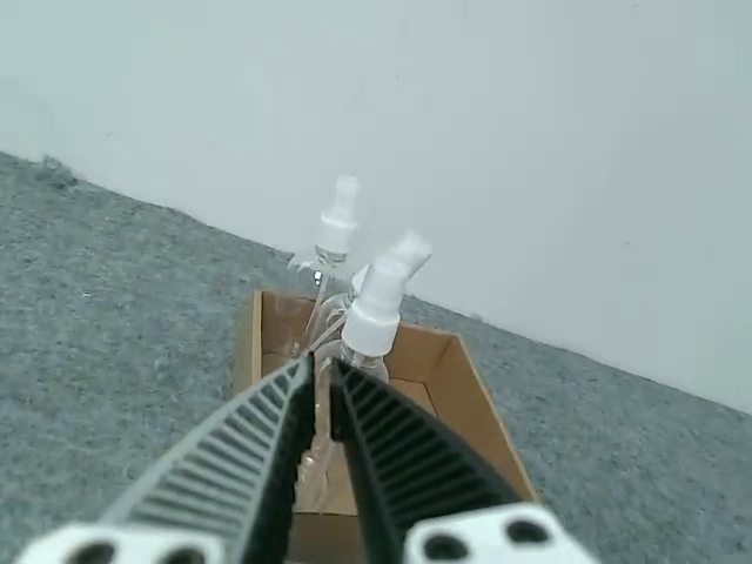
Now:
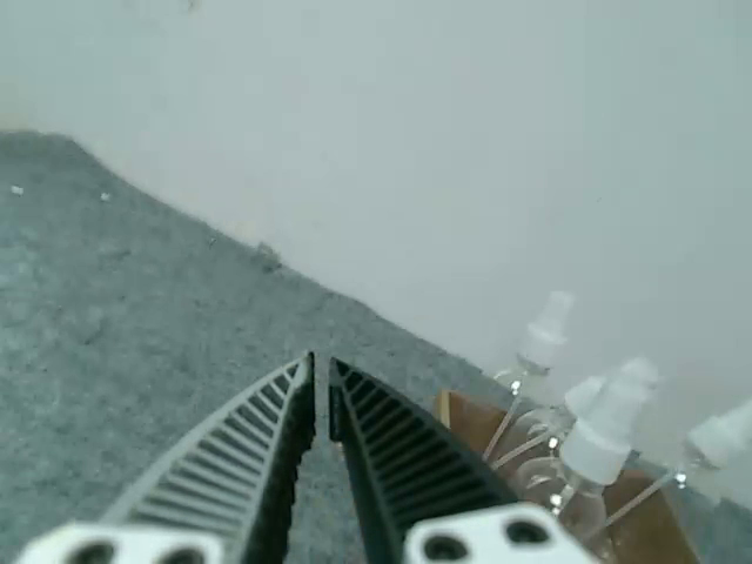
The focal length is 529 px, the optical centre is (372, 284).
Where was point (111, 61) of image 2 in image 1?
out of view
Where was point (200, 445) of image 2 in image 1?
on the gripper
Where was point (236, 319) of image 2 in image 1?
[24, 249]
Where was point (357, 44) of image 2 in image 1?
out of view
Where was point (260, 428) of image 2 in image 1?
on the gripper
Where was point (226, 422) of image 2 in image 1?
on the gripper
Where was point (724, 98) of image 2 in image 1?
out of view
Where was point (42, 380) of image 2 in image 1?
out of view
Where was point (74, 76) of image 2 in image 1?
out of view
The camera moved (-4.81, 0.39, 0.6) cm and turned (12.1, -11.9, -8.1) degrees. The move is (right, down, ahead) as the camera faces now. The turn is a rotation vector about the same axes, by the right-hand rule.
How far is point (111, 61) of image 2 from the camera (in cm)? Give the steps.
In image 1: out of view, so can't triangulate
Depth ≈ 52.5 cm
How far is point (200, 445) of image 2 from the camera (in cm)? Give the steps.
In image 1: it moves with the camera, so can't triangulate
Depth ≈ 9.5 cm
